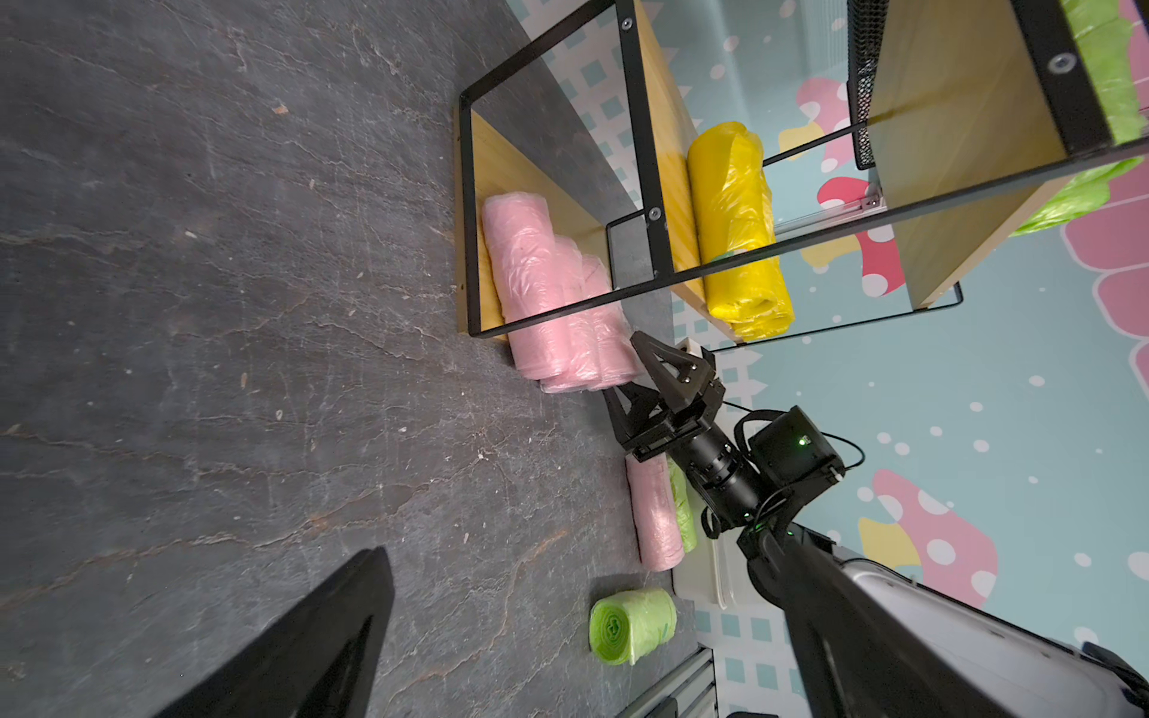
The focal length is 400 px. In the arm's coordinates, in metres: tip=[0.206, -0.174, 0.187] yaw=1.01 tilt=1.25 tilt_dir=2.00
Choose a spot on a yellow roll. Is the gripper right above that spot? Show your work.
Yellow roll: pixel (732, 198)
Where the gripper would land: (238, 566)
Error right in the picture ≈ 0.150 m
Error up in the picture ≈ 0.220 m
Picture right, in the arm's axes = (cos(yaw), sin(yaw)) = (cos(1.01), sin(1.01)) = (0.532, 0.847)
Picture up, in the arm's axes = (-sin(yaw), cos(yaw)) = (-0.847, 0.532)
Move = error right × picture right + error up × picture up = 0.150 × (0.532, 0.847) + 0.220 × (-0.847, 0.532) = (-0.107, 0.244) m
Goal = tip + move = (0.206, -0.174) + (-0.107, 0.244) = (0.099, 0.070) m
Length of the move = √((-0.107)² + 0.244²) = 0.266 m
Lined up (within 0.02 m)? 0.266 ≥ 0.02, so no
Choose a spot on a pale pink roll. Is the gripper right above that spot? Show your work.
Pale pink roll: pixel (648, 477)
Where the gripper would land: (238, 566)
Error right in the picture ≈ 0.407 m
Error up in the picture ≈ 0.088 m
Picture right, in the arm's axes = (cos(yaw), sin(yaw)) = (cos(1.01), sin(1.01)) = (0.532, 0.847)
Picture up, in the arm's axes = (-sin(yaw), cos(yaw)) = (-0.847, 0.532)
Move = error right × picture right + error up × picture up = 0.407 × (0.532, 0.847) + 0.088 × (-0.847, 0.532) = (0.142, 0.392) m
Goal = tip + move = (0.206, -0.174) + (0.142, 0.392) = (0.348, 0.218) m
Length of the move = √(0.142² + 0.392²) = 0.417 m
Lined up (within 0.02 m)? 0.417 ≥ 0.02, so no
